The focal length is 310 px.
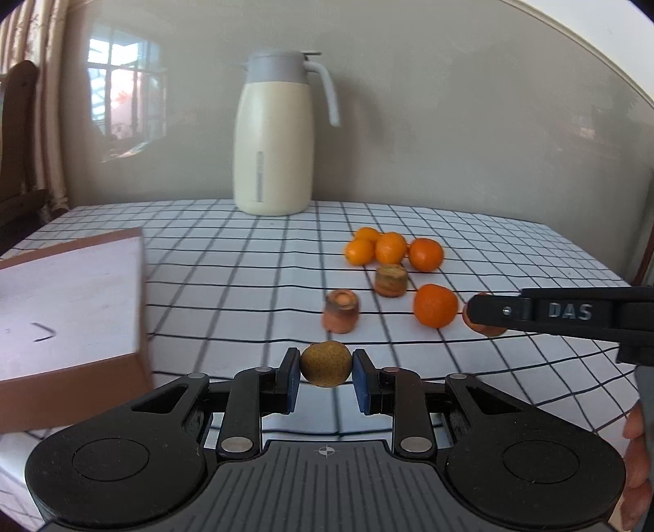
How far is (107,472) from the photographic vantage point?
41 mm

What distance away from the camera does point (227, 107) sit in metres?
0.498

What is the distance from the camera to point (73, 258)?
0.237m

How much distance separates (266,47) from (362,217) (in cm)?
38.2

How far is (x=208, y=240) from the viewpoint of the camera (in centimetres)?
37.8

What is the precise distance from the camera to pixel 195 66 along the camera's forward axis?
0.449 meters

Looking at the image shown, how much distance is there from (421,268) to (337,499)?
1.006 ft

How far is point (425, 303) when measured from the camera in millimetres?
238

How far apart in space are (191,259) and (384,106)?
45.3 centimetres

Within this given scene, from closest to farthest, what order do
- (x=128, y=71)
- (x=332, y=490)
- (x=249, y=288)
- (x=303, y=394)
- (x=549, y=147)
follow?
(x=332, y=490), (x=303, y=394), (x=249, y=288), (x=128, y=71), (x=549, y=147)

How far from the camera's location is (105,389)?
5.13 inches

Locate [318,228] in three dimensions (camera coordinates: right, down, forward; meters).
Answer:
(-0.011, -0.075, 0.435)

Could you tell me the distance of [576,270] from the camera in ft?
1.262

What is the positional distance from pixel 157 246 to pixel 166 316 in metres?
0.163

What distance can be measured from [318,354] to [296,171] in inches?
15.11

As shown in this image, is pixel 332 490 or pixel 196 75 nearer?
pixel 332 490

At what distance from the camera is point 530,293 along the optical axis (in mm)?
106

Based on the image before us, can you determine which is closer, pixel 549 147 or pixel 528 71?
pixel 528 71

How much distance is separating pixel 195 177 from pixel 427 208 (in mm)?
478

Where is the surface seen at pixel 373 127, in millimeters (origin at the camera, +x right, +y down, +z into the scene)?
(92, -298, 535)

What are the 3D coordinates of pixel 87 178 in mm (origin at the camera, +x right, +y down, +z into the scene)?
(-566, -244, 525)

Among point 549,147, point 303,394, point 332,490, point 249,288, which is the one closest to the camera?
point 332,490

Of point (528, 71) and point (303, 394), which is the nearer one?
point (303, 394)
